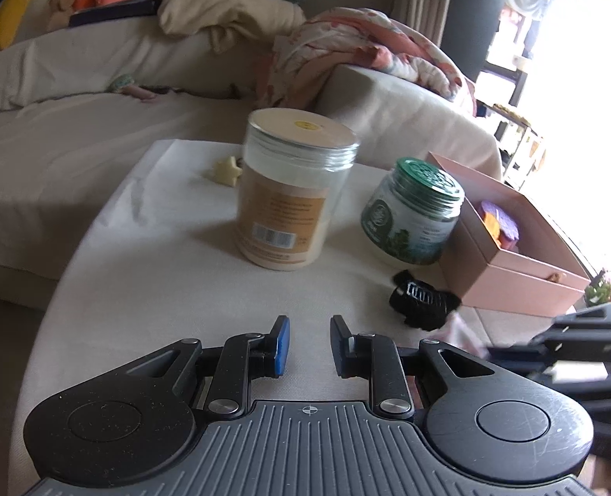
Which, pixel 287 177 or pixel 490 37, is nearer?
pixel 287 177

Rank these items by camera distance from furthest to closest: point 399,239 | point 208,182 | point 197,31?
point 197,31 → point 208,182 → point 399,239

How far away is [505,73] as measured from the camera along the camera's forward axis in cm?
188.1

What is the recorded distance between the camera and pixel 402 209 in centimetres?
21.5

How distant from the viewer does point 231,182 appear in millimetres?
279

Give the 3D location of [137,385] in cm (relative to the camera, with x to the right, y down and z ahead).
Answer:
(-4.3, 3.5, 6.0)

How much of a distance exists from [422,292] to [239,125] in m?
0.535

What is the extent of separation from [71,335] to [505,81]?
3.186 m

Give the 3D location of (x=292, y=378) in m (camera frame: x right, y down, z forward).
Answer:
(-0.007, 0.073, 0.152)

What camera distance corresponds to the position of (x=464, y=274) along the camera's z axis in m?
0.226

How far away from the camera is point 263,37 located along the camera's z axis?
66.6 cm

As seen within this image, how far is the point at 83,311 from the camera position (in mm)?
140

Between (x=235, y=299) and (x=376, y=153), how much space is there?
0.293 meters

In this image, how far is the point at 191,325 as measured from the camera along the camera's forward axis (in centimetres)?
16.0

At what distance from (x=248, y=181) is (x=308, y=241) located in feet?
0.190

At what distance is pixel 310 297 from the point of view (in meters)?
0.201

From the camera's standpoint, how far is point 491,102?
1.786 m

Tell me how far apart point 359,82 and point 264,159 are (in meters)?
0.298

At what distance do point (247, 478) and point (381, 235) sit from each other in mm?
212

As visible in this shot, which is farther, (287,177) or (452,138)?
(452,138)

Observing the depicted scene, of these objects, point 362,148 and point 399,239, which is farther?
point 362,148

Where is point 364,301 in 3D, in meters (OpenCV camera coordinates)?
(0.043, 0.039, 0.210)

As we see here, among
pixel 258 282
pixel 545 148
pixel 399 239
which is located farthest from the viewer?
pixel 545 148
